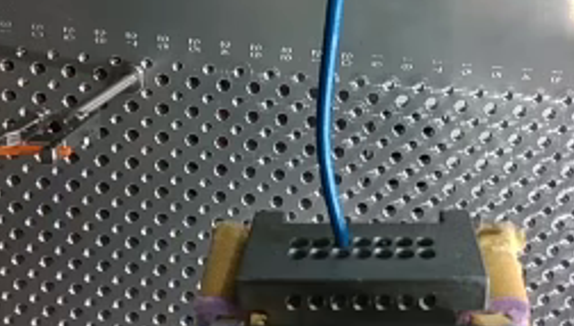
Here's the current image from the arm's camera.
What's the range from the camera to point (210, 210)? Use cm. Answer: 49.2cm or so.
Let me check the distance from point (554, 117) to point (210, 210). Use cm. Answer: It's about 24.6cm.
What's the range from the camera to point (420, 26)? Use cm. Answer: It's roughly 43.6cm from the lens.
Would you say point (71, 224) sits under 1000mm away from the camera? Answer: Yes.
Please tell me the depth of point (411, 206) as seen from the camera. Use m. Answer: I'd estimate 0.478m.
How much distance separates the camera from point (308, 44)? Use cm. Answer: The camera is 44.7cm from point (308, 44).
